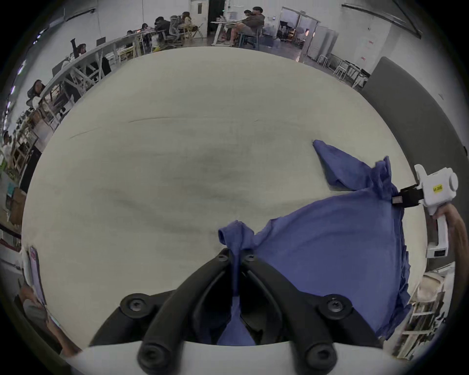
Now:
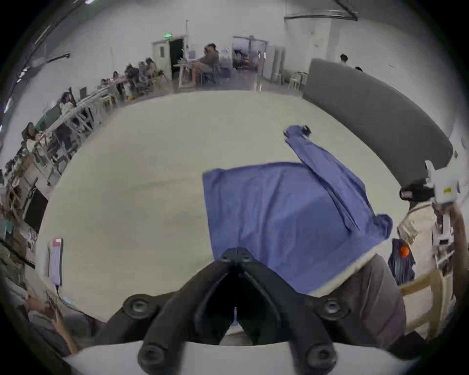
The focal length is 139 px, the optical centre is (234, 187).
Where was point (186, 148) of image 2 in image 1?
[200, 135]
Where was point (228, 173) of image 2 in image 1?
[281, 229]
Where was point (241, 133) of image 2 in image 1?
[304, 125]
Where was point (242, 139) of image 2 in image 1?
[308, 139]
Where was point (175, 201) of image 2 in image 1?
[162, 276]
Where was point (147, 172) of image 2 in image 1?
[119, 181]
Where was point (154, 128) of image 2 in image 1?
[158, 85]
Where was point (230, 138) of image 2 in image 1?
[288, 130]
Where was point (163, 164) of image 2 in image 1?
[148, 166]
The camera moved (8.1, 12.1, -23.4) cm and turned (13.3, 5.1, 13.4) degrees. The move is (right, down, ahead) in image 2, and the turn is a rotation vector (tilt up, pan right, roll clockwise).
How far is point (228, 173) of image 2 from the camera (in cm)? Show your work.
Same point in image 1: (281, 229)
Lens distortion: small
With the camera's turn undone = (281, 229) rotated by (-13.3, -5.1, -13.4) degrees = (284, 253)
Parallax in y = 253 - 173 = 80 px
Pixels from centre = 253 - 187 = 66 px
Depth = (focal length * move down - pixels from centre * move ahead) / parallax = (139 * 12.1 - 66 * (-23.4)) / 80 = (1681.9 - (-1544.4)) / 80 = 3226.3 / 80 = 40.3 cm
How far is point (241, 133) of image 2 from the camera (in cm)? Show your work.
Same point in image 1: (304, 125)
Lens distortion: too large to triangulate
Depth: about 55.7 cm
